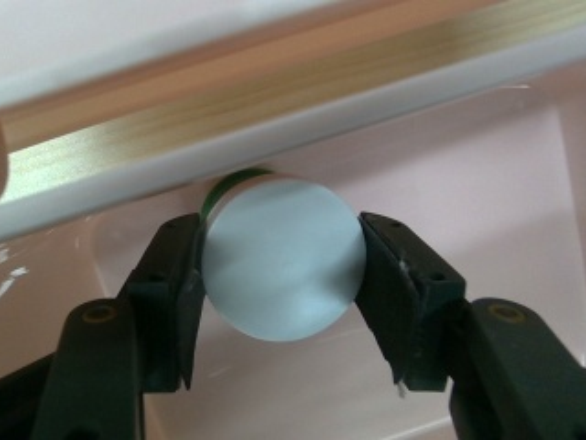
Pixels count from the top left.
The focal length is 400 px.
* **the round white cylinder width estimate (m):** 0.038
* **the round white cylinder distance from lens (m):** 0.093
